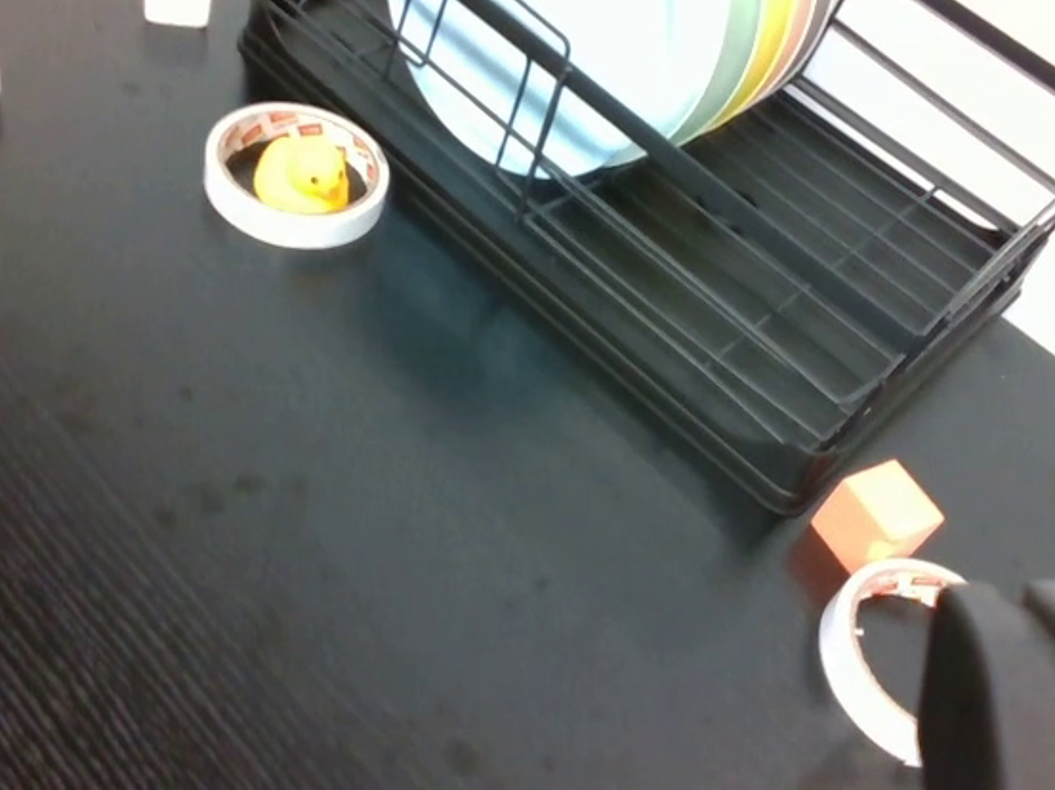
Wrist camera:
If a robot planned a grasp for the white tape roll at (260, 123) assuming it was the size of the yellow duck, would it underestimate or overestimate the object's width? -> Underestimate
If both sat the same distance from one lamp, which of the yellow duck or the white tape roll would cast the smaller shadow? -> The yellow duck
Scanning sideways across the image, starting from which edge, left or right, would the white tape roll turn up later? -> Right
